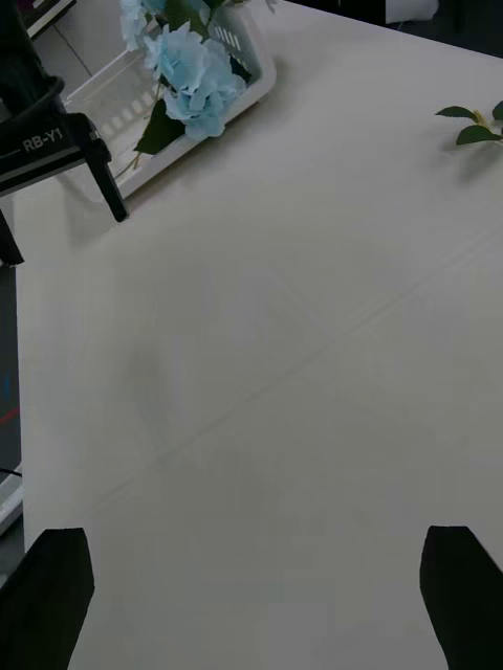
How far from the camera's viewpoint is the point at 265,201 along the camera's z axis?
0.525 metres

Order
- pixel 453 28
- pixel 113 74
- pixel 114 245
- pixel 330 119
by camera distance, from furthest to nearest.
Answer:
pixel 453 28, pixel 113 74, pixel 114 245, pixel 330 119

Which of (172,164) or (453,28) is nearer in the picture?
(172,164)

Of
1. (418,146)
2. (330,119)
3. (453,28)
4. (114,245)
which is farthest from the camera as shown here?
(453,28)

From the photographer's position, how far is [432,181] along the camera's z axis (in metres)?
0.421

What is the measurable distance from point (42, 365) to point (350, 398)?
423 mm

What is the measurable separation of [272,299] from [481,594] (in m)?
0.366

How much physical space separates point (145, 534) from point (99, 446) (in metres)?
0.117

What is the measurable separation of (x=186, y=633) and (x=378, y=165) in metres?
0.490

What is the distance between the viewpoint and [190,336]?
1.510ft

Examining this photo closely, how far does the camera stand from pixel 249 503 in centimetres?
33.4

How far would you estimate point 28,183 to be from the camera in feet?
1.089

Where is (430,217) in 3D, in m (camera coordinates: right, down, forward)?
(0.179, -0.116, 0.399)

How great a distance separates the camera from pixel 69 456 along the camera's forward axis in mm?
449

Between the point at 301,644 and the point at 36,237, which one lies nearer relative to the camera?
the point at 301,644

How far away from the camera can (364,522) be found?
290 millimetres

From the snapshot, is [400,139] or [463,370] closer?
[463,370]

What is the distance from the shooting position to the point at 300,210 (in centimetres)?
48.7

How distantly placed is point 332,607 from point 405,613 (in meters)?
0.046

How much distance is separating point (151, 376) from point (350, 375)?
220mm

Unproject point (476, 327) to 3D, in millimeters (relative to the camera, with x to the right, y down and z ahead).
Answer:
(183, -7, 326)

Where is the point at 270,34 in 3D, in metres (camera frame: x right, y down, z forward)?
(0.048, -0.581, 0.781)

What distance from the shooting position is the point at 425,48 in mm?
542
